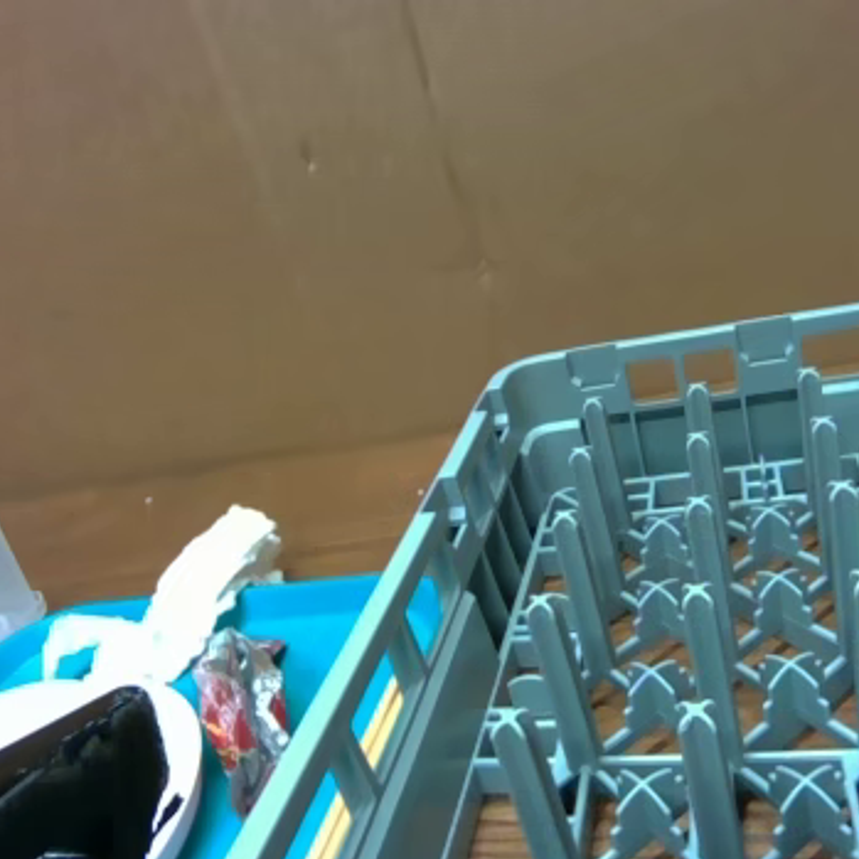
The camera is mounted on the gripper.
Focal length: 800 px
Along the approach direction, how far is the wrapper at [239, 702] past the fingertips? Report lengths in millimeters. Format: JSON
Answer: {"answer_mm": 186}
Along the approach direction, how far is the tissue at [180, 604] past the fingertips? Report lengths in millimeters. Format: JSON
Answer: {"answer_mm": 300}
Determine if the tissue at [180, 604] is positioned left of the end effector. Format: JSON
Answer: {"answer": true}
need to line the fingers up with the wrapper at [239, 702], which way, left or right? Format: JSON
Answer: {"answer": "left"}
